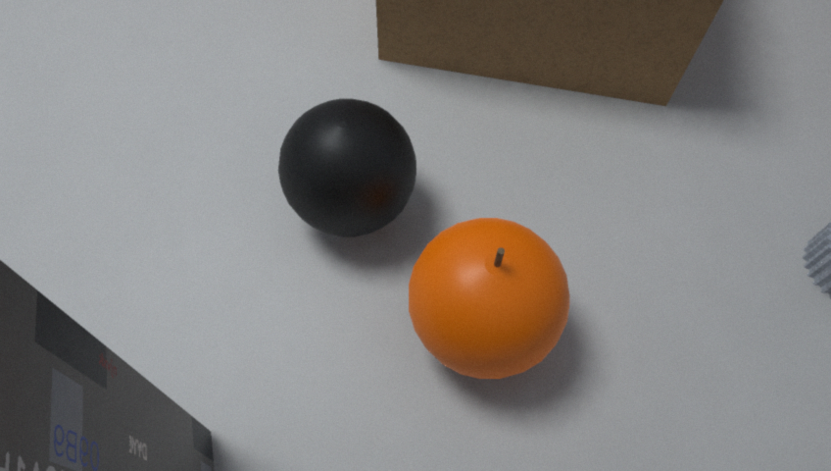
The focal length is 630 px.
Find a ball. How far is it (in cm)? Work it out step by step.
Location: (347, 167)
Edge pixels: (278, 167), (415, 167)
Span in pixels = 415 − 278 = 137 px
True span ≈ 5.6 cm
Depth = focal length × true span ÷ span in pixels = 630 × 5.6 ÷ 137 = 25.8 cm
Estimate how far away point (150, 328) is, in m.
0.270
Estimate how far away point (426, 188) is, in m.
0.306
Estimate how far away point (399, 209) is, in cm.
26.8
